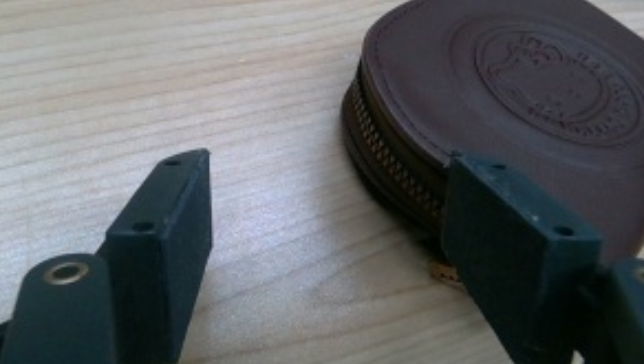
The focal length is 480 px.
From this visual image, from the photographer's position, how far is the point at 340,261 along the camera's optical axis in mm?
127

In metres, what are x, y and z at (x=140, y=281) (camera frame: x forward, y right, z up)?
(0.068, -0.026, -0.014)

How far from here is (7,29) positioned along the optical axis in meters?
0.141

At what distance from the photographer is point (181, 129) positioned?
138 millimetres

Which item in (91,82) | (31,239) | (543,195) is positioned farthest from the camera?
(91,82)

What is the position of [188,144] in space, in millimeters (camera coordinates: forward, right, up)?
(135, -39, 11)

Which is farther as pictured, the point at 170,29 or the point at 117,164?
the point at 170,29

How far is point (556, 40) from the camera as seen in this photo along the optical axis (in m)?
0.151

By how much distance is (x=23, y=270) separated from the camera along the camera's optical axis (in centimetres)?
10.7

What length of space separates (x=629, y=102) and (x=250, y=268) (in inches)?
4.48

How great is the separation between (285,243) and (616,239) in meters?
0.074

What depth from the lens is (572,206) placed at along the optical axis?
0.113 m

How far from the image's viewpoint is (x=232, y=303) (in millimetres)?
115

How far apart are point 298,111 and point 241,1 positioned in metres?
0.054

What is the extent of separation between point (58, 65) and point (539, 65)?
14.3cm

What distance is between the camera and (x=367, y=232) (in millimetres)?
134

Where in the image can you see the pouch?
(530, 93)

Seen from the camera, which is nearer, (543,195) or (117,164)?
(543,195)
